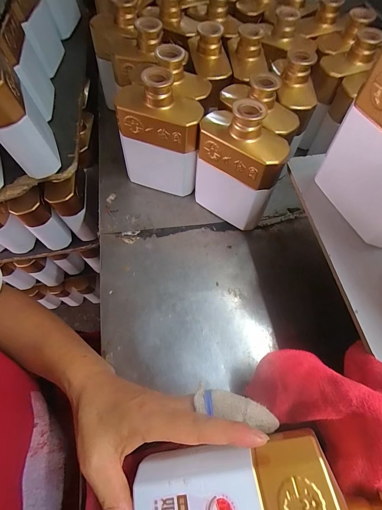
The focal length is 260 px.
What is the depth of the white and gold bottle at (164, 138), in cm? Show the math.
Endpoints: (159, 66), (159, 191)
Real size ≈ 17.9 cm
Apparent size = 191 − 66 = 125 px
Depth = focal length × real size ÷ apparent size = 260 × 17.9 ÷ 125 = 37.2 cm
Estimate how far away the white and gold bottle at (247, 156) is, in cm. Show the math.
Endpoints: (244, 98), (243, 231)
Real size ≈ 17.9 cm
Apparent size = √((244 − 243)² + (231 − 98)²) = 133 px
Depth = focal length × real size ÷ apparent size = 260 × 17.9 ÷ 133 = 35.0 cm
